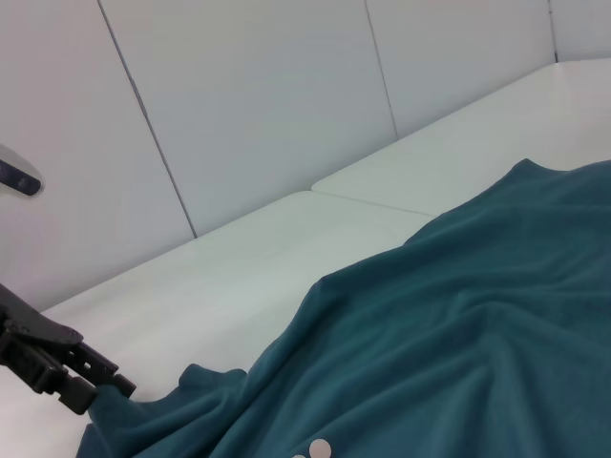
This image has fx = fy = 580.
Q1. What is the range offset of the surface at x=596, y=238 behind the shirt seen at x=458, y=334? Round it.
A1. 7 cm

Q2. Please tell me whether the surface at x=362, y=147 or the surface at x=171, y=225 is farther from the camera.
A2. the surface at x=362, y=147

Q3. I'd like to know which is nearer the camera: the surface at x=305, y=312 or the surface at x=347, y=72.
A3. the surface at x=305, y=312

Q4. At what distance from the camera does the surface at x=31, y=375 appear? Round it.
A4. 39 cm

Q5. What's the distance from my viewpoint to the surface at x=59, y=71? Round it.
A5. 71 cm

